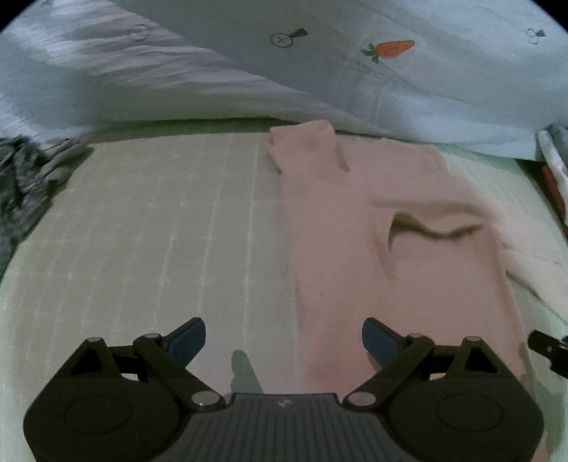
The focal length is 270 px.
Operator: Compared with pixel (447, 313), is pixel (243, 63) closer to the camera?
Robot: nope
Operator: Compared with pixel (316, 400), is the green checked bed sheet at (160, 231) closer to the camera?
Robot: nope
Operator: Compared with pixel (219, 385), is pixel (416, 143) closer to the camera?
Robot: nope
